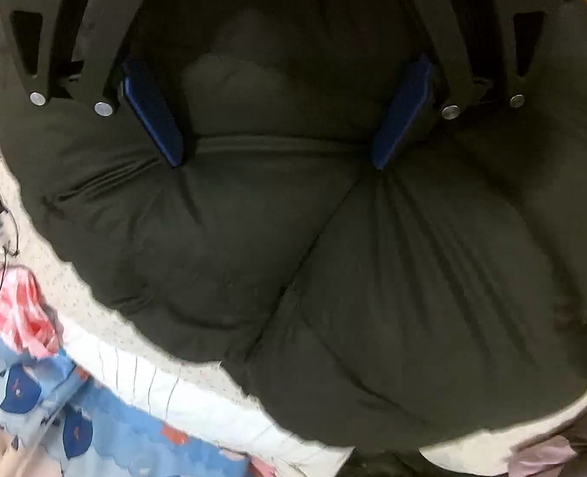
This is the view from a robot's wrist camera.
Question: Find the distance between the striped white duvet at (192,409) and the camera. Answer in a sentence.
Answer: I'd estimate 40.9 centimetres.

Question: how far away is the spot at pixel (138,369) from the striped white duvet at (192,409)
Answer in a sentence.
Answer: I'd say 13.0 centimetres.

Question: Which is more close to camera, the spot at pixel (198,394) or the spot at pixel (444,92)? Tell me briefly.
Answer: The spot at pixel (444,92).

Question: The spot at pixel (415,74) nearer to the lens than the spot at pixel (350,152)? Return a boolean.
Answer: True

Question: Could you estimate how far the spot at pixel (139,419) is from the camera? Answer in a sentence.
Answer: The camera is 57.9 centimetres from the spot at pixel (139,419).

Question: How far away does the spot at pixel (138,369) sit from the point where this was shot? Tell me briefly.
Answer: 37.5 centimetres.

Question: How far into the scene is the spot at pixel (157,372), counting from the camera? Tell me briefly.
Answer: Around 36.7 centimetres.

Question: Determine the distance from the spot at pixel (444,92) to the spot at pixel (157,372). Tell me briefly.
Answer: Straight line: 49.4 centimetres.

